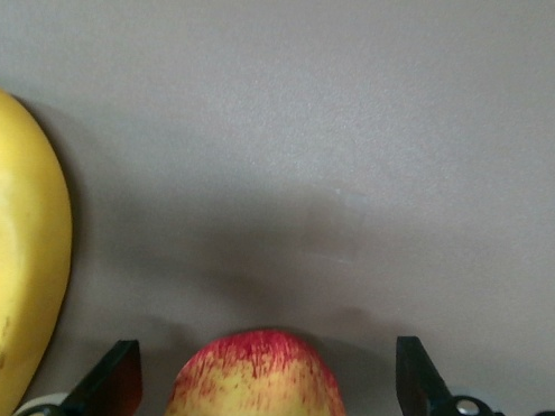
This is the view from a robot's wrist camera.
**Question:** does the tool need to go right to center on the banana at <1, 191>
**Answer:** No

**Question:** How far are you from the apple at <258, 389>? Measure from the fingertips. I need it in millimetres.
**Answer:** 25 mm, roughly.

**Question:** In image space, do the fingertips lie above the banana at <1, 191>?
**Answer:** No.

